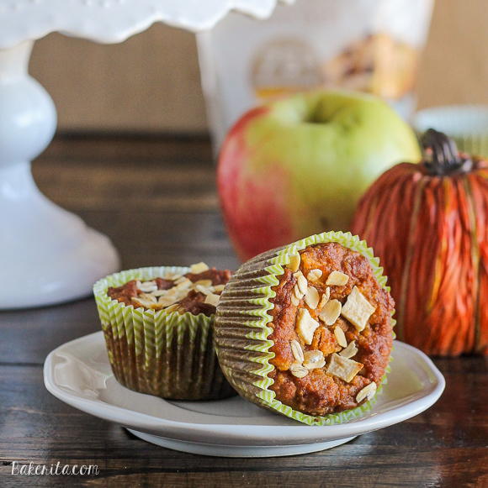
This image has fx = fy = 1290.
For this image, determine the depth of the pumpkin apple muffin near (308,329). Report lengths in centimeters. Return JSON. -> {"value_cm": 45.5}
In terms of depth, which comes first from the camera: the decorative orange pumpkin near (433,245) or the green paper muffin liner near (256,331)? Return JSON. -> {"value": "green paper muffin liner"}
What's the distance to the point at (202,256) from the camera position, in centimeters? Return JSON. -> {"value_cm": 74.5}
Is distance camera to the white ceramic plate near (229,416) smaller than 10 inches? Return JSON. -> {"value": false}
